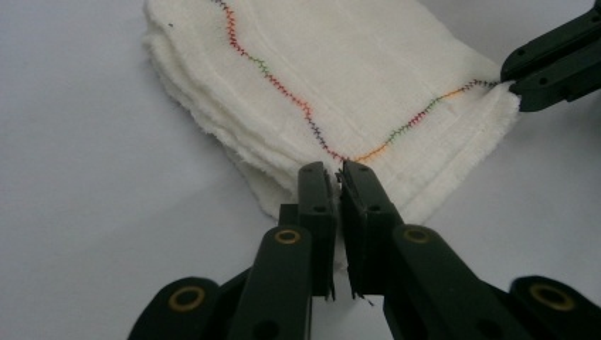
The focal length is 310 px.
Depth-wise, of the point at (x=72, y=145) and the layered cloth at (x=355, y=64), the nearer is the point at (x=72, y=145).
The range from the camera to the point at (x=400, y=60) is 0.150 meters.
Seen from the camera, the point at (x=257, y=152) lies at a depth of 0.102 meters.
